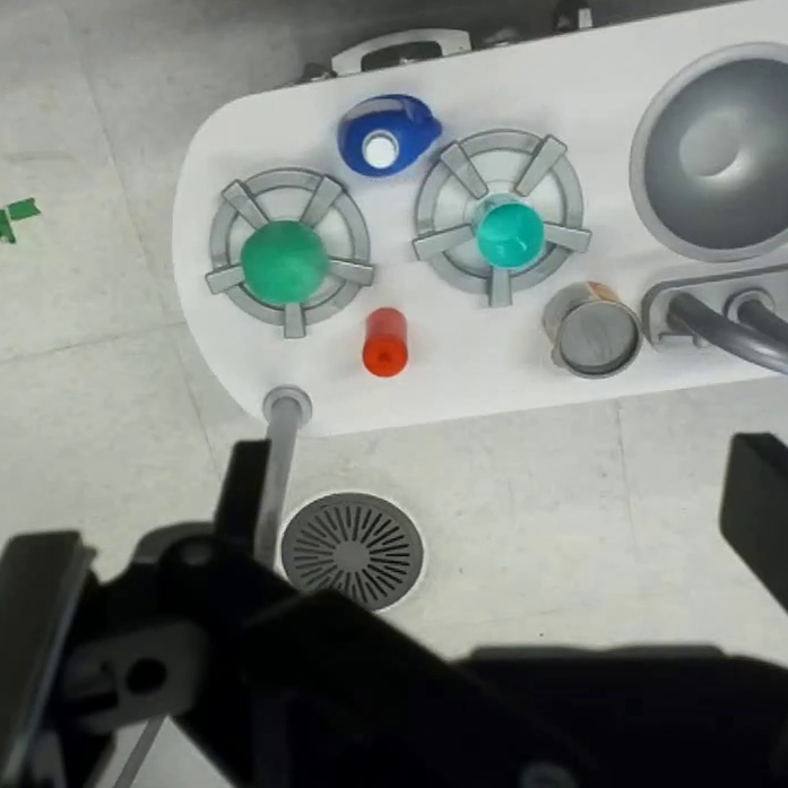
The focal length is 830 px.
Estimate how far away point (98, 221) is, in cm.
115.5
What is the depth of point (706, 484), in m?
1.30
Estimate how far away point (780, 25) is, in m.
0.61
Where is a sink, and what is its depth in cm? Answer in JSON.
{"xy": [742, 150], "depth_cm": 67.2}
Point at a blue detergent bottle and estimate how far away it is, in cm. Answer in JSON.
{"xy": [384, 136], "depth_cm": 55.0}
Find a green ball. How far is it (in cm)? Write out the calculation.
Location: (284, 261)
Edge pixels: (252, 294), (314, 232)
Apparent size = sqrt((314 - 252)**2 + (294 - 232)**2) = 88 px
Real size ~ 6.6 cm
Depth = focal length * real size / apparent size = 830 * 6.6 / 88 = 62.2 cm
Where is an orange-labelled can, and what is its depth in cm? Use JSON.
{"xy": [594, 329], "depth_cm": 64.0}
